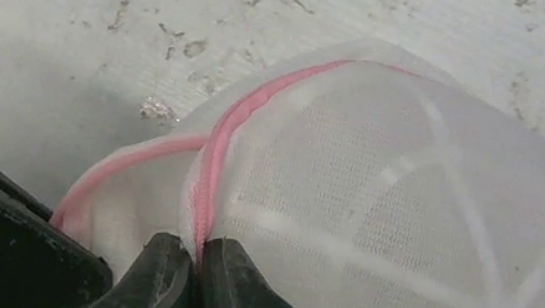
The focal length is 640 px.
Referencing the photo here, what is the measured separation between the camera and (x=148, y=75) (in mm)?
279

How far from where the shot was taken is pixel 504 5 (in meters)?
0.273

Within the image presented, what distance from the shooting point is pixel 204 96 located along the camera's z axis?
275 millimetres

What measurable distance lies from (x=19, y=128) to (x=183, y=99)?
76mm

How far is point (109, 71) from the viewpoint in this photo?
0.920 feet

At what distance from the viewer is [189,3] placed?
0.931ft

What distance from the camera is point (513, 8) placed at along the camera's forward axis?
0.894 ft

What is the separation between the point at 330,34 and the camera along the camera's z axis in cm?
27.6

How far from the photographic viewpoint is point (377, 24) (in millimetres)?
275

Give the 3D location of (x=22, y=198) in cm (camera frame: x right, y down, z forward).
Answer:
(-7.2, 1.3, 17.7)

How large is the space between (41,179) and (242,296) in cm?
19.7

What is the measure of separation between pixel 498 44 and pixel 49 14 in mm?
196

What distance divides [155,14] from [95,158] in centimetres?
7.0

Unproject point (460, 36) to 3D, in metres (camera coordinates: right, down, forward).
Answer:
(0.076, -0.048, 0.272)

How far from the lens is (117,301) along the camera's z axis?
9.8cm

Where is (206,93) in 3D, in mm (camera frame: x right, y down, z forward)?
(-29, -26, 275)

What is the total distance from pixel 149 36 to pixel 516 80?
0.154 m
